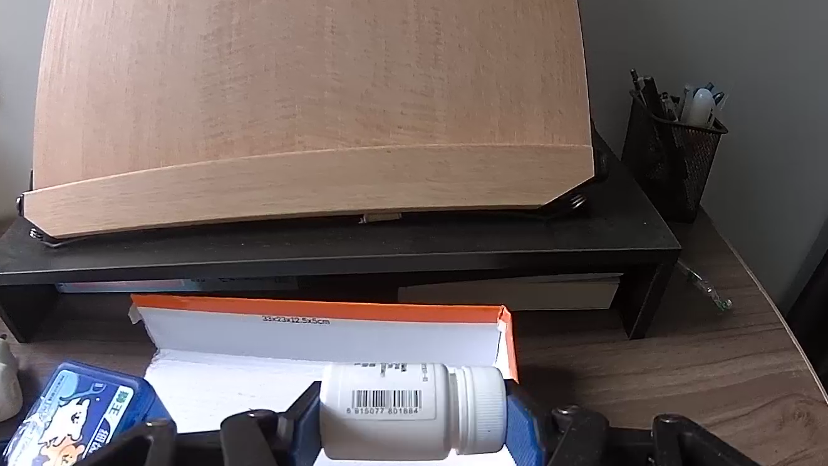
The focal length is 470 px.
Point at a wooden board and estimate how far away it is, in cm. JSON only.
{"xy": [332, 2], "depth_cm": 24.3}
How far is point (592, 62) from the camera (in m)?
0.368
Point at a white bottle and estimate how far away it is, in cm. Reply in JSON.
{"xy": [392, 412], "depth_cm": 12.0}
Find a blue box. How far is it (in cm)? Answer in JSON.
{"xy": [86, 406], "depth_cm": 14.2}
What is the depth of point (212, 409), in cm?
24.9
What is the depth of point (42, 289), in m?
0.311
